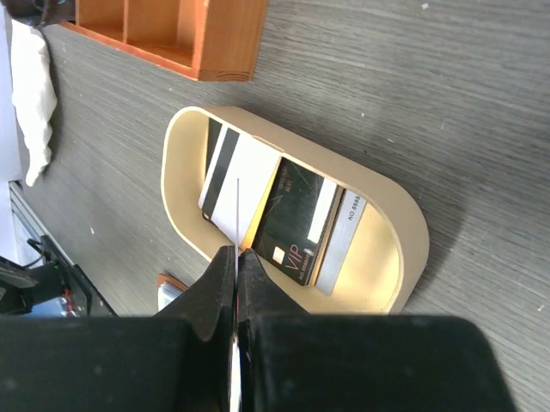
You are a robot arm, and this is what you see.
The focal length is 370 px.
Please verify whether the lens is less than 70cm from the spot at pixel (70, 104).
Yes
Looking at this photo, is the spot at pixel (525, 304) or the spot at pixel (357, 121) farther from where the picture was taken?
spot at pixel (357, 121)
So how far away from us is the spot at pixel (520, 81) in this picture? Report lengths in centimeters. Number only.
16.3
More than 110cm between the camera and the spot at pixel (33, 252)?
No
